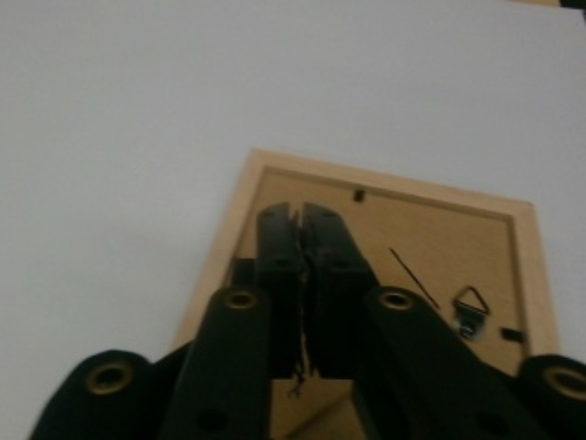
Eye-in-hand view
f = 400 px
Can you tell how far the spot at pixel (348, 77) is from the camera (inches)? Its depth is about 10.5 inches.
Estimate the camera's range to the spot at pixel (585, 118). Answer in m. The camera is 0.258 meters from the spot at pixel (585, 118).
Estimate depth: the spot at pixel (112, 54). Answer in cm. About 26.5 centimeters from the camera.
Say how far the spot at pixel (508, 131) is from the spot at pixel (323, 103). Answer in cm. About 10.9 centimeters apart.
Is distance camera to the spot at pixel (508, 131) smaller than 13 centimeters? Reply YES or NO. NO.
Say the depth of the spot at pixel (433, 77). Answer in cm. Around 27.3 centimeters.
